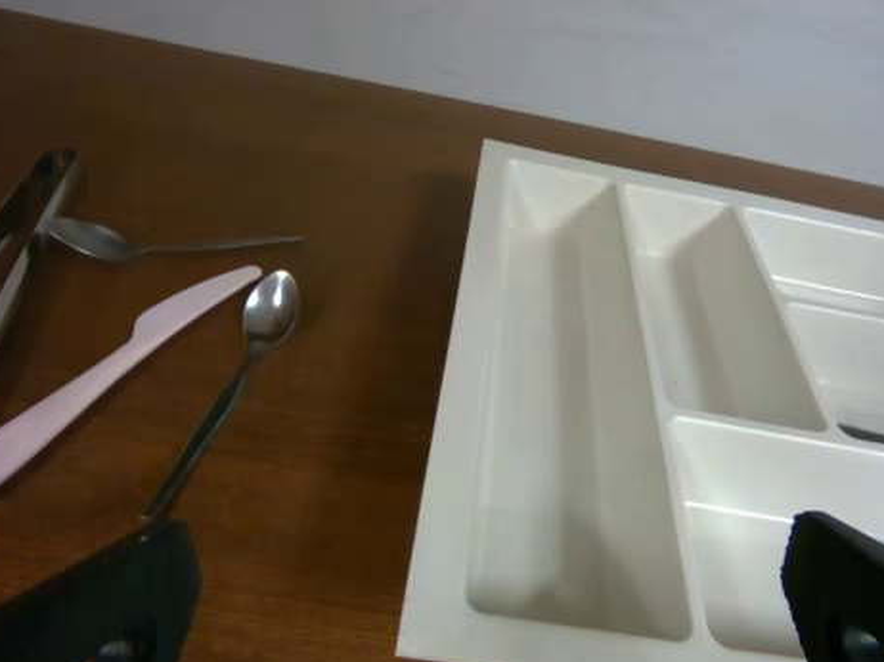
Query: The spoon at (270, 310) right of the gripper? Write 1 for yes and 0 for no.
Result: 0
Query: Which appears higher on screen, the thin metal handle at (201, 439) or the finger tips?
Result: the thin metal handle at (201, 439)
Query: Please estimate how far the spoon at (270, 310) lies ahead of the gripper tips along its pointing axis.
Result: approx. 20.9 cm
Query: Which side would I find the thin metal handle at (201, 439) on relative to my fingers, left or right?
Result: left
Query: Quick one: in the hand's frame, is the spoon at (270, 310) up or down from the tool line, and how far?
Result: down by 5.5 cm
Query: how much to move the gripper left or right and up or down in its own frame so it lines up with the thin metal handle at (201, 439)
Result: left by 12.5 cm, down by 8.6 cm
